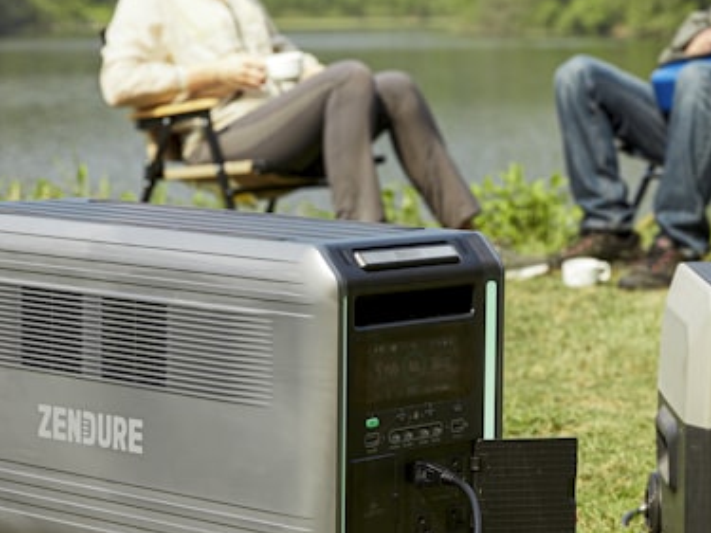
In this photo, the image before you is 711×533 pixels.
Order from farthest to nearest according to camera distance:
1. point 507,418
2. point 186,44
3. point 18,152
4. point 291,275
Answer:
1. point 18,152
2. point 186,44
3. point 507,418
4. point 291,275

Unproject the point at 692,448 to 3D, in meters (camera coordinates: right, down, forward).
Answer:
(0.46, 0.25, 2.47)

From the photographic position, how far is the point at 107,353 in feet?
7.58

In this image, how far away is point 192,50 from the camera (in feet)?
16.3

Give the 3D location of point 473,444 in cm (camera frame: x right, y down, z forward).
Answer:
(15, 22, 224)

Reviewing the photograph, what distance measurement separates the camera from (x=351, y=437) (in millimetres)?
2112

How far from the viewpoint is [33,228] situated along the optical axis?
239 centimetres

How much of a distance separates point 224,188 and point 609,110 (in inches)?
45.9

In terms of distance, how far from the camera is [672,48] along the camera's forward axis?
517 cm

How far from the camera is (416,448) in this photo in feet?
7.17

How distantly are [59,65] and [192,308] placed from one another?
37.5m

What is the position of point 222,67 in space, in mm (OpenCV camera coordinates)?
(-349, -526, 4827)

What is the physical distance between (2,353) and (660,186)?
109 inches

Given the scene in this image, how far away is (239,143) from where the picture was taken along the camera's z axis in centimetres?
481

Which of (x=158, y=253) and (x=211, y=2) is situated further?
(x=211, y=2)

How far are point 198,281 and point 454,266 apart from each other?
31 cm

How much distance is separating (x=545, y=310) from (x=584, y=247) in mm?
590

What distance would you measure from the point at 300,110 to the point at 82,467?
2.46 m

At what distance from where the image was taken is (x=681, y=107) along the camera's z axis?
4.83 metres

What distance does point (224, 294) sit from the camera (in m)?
2.16

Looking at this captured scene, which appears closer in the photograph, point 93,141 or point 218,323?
point 218,323

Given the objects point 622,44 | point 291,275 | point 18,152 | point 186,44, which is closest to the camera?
point 291,275

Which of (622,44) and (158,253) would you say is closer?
(158,253)
